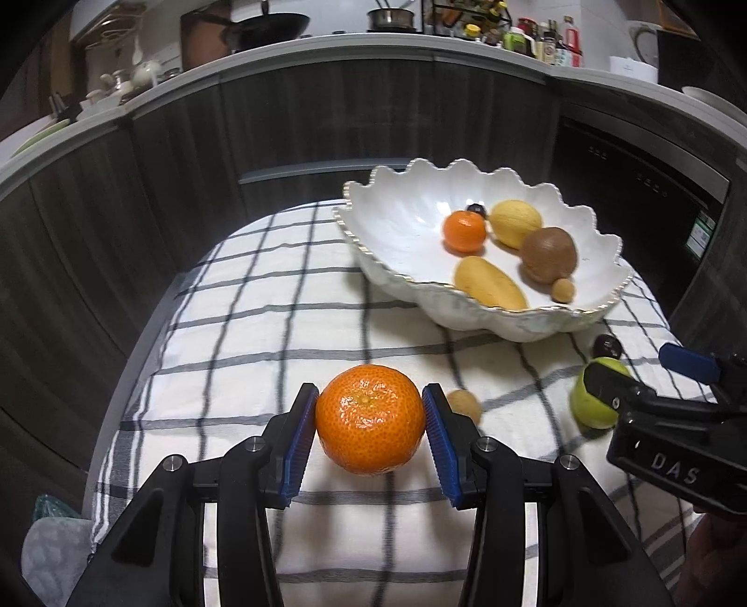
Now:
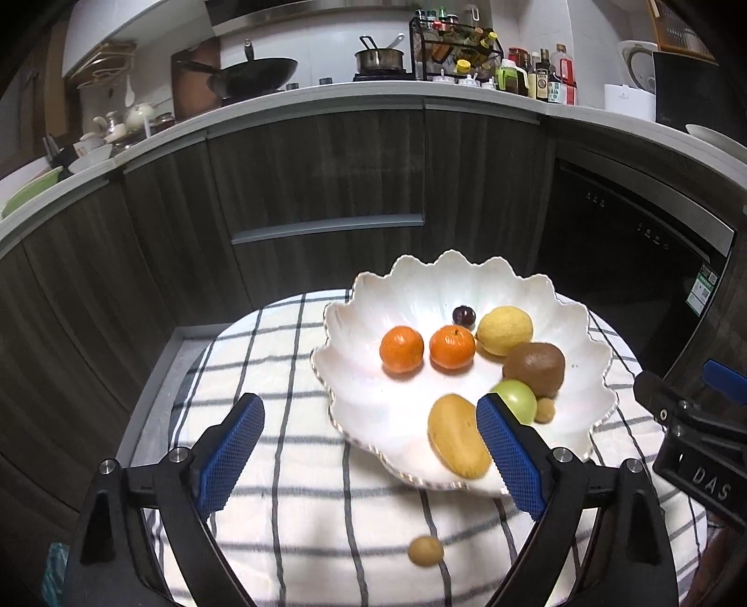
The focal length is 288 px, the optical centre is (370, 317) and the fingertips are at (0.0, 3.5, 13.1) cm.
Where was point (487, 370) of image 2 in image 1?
[500, 255]
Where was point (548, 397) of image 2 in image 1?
[565, 278]
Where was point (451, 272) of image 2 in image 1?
[462, 178]
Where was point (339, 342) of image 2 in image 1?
[358, 215]
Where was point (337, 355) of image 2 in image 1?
[357, 225]
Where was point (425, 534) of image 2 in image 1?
[460, 390]
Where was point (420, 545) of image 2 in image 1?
[457, 396]
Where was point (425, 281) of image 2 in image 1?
[437, 182]
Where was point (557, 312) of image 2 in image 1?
[565, 212]
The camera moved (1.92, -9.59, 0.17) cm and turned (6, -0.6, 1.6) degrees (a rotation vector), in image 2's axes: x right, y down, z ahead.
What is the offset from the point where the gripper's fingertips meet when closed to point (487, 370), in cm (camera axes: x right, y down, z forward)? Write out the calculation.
Same point in image 1: (500, 255)
Lens distortion: too large to triangulate
Depth ≈ 28.4 cm
Right of the camera ≈ 12.4 cm
Down from the camera ≈ 5.5 cm
From the fingertips = (right, down, depth) - fingertips = (12.4, 5.5, 28.4) - (0.0, 3.5, 13.1) = (12.4, 2.0, 15.3) cm
Between the fingers? no
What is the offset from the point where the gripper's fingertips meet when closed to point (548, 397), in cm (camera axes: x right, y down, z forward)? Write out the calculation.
Same point in image 1: (565, 278)
Lens distortion: too large to triangulate
Depth ≈ 22.9 cm
Right of the camera ≈ 17.0 cm
Down from the camera ≈ 7.6 cm
From the fingertips = (right, down, depth) - fingertips = (17.0, 7.6, 22.9) - (0.0, 3.5, 13.1) = (17.0, 4.1, 9.8) cm
Between the fingers? no
